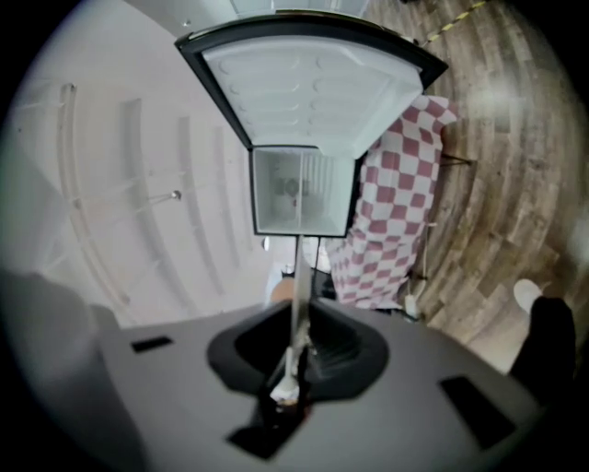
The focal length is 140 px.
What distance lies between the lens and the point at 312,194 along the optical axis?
77.1cm

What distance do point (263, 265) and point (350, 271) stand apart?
3685 mm

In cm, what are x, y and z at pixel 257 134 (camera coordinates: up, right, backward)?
(31.7, -13.1, -38.3)

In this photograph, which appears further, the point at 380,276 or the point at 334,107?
the point at 380,276

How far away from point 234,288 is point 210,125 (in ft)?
14.41

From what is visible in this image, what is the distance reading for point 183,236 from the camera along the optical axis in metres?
2.52

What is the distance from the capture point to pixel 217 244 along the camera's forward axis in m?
3.49

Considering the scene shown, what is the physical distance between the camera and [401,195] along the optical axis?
1.529 ft

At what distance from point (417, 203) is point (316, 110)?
0.54 m

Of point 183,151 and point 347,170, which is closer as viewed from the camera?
point 347,170

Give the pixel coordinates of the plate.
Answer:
(282, 291)

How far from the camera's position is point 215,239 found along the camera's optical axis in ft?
11.30

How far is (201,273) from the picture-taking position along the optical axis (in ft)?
9.97

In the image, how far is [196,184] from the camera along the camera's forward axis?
273.2 cm

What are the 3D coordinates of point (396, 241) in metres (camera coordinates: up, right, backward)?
(-0.042, 0.444, -0.550)

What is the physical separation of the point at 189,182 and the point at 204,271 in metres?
2.25

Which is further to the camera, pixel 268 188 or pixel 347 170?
pixel 268 188

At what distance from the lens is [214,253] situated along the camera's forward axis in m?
3.45
